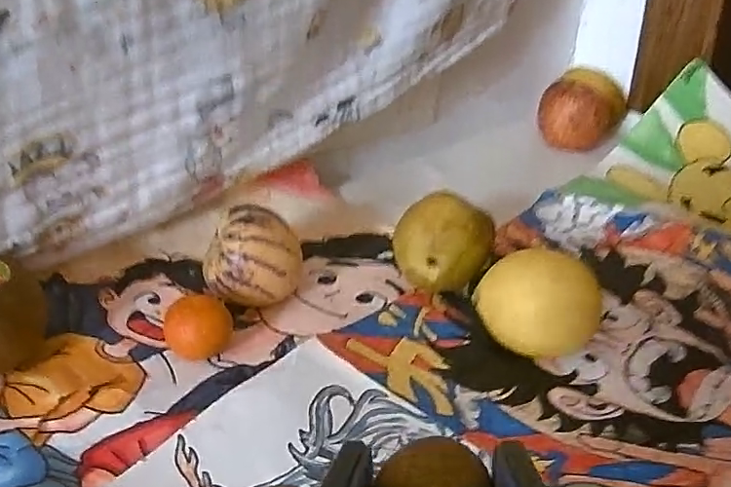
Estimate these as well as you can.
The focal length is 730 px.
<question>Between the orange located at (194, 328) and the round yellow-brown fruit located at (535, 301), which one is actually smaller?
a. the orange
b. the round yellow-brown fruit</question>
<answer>a</answer>
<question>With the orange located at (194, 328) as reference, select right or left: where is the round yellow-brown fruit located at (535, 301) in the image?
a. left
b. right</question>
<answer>b</answer>
